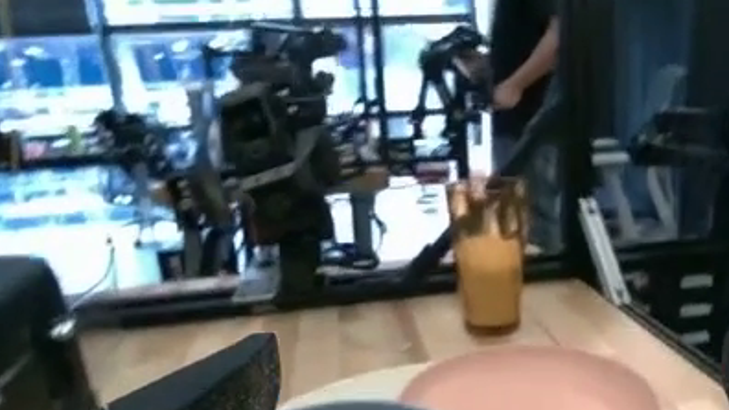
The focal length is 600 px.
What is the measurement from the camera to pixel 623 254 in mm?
803

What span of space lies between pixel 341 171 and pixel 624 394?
326 millimetres

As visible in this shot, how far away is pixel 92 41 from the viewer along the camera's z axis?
142.77 inches

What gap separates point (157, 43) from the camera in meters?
3.645

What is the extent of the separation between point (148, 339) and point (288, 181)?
0.895 feet

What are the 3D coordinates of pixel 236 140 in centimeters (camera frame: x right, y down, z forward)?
(-12.1, -6.1, 60.5)

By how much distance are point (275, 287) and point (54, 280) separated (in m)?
0.379

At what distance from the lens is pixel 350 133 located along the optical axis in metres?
0.599

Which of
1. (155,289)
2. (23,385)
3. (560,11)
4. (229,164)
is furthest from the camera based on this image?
(155,289)

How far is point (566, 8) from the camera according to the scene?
2.392ft

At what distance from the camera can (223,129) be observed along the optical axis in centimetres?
60.4

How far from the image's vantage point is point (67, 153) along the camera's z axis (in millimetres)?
3657

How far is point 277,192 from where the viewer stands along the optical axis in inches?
23.38

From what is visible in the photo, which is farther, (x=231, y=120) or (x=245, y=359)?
(x=231, y=120)

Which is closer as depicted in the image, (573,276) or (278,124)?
(278,124)

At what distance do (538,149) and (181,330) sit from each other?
1.635 ft

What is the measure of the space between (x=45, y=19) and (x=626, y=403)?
3.889 meters

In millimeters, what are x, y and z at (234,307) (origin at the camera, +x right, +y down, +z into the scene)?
(-158, 129, 760)

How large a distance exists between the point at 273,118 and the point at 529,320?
349mm

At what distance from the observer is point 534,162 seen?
0.782 m

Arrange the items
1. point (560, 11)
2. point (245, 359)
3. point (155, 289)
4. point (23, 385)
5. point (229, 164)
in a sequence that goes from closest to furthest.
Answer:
point (245, 359)
point (23, 385)
point (229, 164)
point (560, 11)
point (155, 289)

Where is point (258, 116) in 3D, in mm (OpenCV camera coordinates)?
(-99, -84, 602)

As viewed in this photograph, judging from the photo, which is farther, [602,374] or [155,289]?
[155,289]
